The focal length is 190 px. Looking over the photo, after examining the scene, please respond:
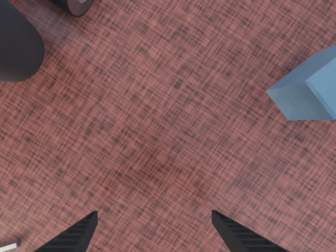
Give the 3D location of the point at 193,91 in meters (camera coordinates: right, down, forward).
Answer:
(0.017, -0.026, 0.143)

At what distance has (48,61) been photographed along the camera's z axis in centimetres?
12.8

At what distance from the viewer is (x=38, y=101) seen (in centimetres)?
12.8

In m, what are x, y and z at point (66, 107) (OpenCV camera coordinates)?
(-0.079, -0.014, 0.131)

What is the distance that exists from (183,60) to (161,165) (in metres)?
0.081

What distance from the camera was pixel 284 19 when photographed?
149mm

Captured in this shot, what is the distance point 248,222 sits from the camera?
0.494ft

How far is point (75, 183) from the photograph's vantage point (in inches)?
5.24

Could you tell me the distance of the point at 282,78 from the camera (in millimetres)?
148

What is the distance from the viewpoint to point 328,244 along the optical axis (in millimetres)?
159

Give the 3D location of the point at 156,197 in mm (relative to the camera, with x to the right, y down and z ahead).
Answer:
(-11, 54, 141)

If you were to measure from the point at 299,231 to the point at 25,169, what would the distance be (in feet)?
0.700

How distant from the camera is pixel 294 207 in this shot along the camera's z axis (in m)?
0.155

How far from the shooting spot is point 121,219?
0.454 ft
